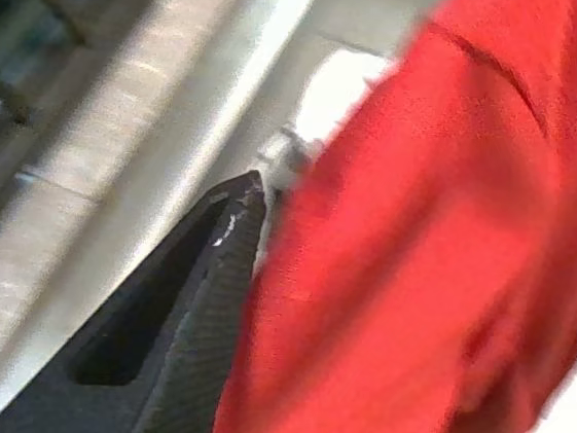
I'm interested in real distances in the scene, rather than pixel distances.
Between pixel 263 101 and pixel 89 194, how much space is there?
417 mm

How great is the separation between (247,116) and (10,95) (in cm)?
42.5

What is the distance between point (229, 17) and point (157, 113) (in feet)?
0.610

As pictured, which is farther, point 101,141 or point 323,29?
point 323,29

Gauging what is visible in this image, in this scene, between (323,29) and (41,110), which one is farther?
(323,29)

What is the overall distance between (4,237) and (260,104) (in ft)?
1.612

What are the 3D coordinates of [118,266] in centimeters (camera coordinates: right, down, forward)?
(-24.2, 7.4, 106.6)

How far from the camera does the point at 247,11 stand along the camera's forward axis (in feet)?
3.668

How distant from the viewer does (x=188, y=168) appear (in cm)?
114.3

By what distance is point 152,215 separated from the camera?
110.1 cm

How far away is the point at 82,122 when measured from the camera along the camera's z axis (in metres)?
0.973

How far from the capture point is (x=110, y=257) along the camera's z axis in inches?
40.60

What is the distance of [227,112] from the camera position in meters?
1.177

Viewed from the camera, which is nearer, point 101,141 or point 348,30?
point 101,141

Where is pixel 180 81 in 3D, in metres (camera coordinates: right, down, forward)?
(-0.142, -0.186, 0.979)

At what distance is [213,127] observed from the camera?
115.9 cm

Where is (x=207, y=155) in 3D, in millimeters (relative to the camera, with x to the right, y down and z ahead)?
(-127, -101, 1169)

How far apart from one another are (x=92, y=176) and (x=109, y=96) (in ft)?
0.396

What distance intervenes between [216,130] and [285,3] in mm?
261

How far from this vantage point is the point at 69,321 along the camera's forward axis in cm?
98.6

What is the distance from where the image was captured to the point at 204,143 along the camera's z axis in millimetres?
1153
